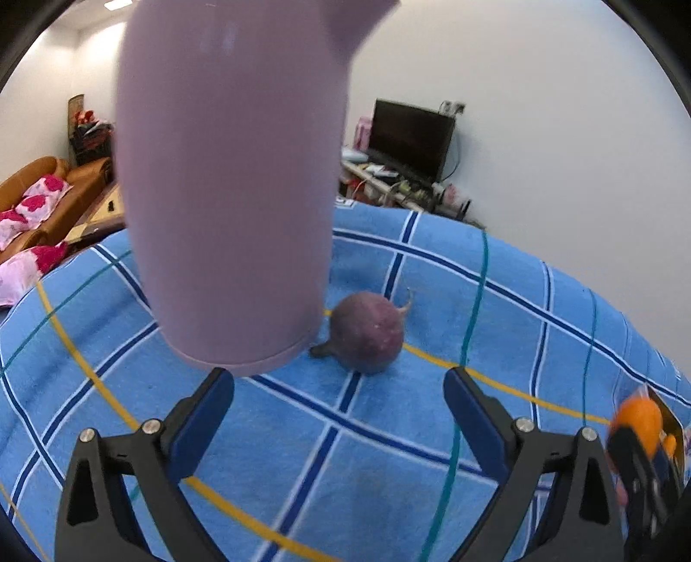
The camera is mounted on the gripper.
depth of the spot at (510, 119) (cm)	95
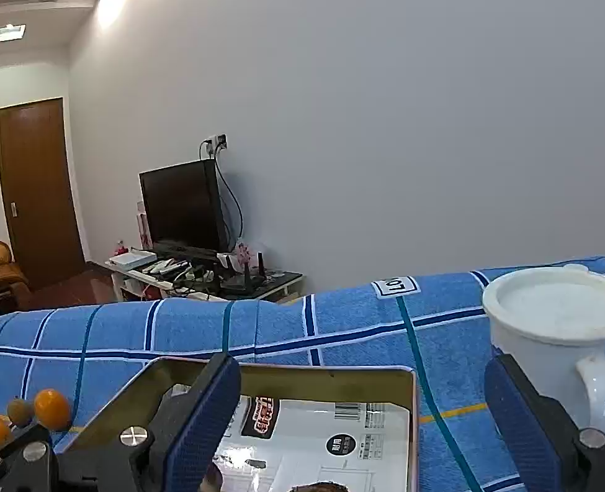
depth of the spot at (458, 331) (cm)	28
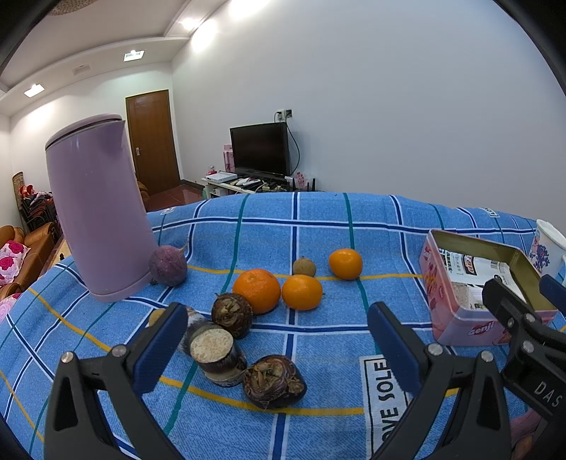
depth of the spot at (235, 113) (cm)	205
